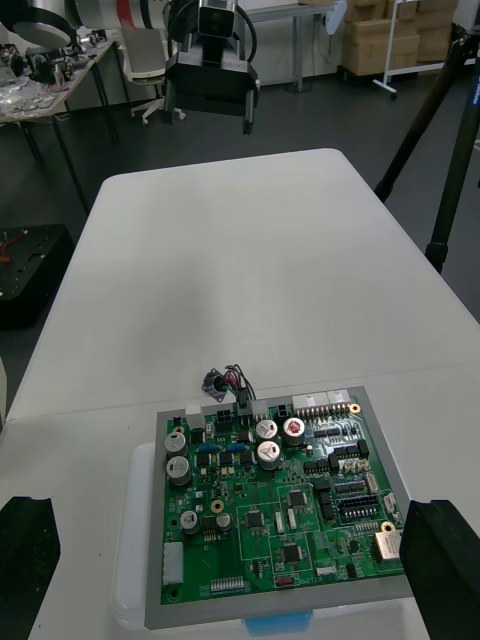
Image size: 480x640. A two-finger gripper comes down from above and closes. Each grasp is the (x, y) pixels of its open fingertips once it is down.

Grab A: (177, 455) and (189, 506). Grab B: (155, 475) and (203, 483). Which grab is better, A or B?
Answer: B

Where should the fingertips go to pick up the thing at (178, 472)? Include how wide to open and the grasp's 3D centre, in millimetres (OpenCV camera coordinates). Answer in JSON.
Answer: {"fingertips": [[140, 481], [221, 467]], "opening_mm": 65, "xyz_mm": [-43, 122, 312]}

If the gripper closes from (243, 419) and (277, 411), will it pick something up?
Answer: No

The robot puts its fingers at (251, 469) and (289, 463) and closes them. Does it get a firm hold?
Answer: Yes

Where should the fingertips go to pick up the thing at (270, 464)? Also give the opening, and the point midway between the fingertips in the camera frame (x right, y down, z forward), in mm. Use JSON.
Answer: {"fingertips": [[254, 419], [285, 478]], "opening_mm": 58, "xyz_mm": [28, 104, 322]}

